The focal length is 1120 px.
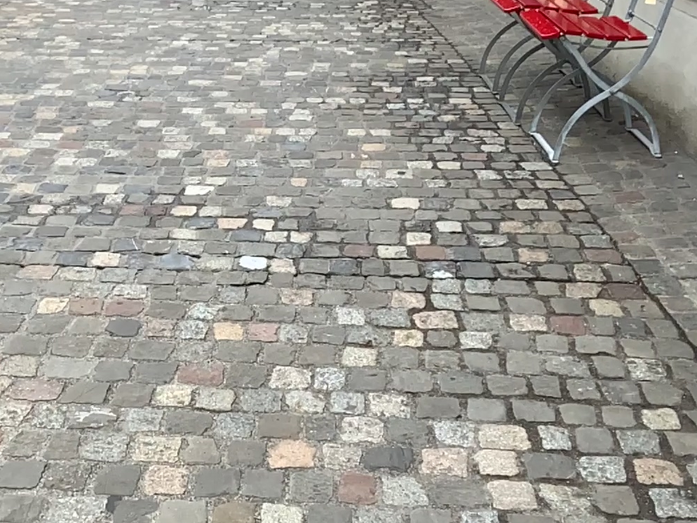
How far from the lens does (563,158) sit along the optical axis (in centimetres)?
417

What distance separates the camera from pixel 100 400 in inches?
99.2

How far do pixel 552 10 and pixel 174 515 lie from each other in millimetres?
2663

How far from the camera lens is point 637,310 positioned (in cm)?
303

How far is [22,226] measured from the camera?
135 inches

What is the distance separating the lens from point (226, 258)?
10.7ft

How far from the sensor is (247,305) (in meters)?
2.98

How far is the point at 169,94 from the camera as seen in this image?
4.92 m

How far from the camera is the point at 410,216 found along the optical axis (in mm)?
3621

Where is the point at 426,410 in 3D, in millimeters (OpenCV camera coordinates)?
(175, 336, 2547)

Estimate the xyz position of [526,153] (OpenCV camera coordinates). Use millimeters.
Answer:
(665, -407, 4224)

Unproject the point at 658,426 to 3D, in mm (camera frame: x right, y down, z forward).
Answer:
(682, 364, 2529)

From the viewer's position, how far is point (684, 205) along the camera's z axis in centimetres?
372

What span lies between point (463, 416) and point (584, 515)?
40cm
